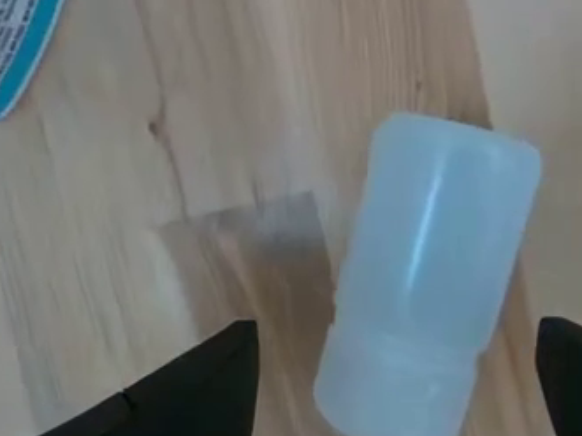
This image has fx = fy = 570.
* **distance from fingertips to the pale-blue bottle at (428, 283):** 0.014 meters.
